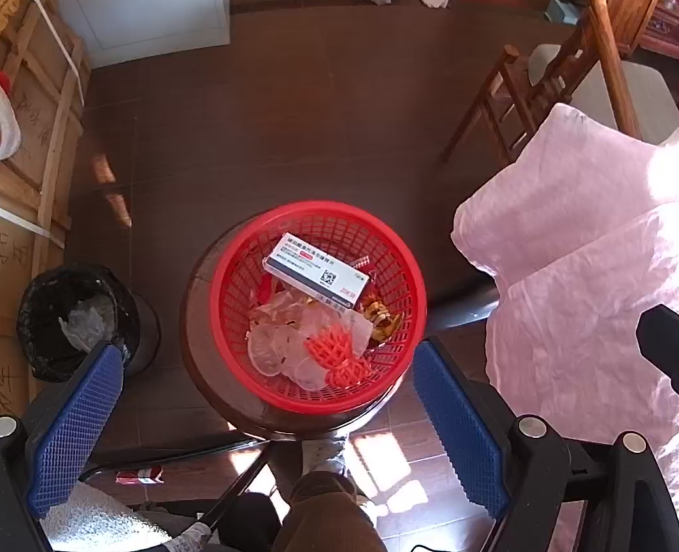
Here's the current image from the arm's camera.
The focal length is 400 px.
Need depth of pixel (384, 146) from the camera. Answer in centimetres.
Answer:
Close to 108 cm.
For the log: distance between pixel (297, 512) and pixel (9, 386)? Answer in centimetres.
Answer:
They're about 60 cm apart.
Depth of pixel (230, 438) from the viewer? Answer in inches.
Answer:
The depth is 33 in.
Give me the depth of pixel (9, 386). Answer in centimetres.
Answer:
Close to 57 cm.
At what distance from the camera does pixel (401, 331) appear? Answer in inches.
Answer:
About 16 in from the camera.
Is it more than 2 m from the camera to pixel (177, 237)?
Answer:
no
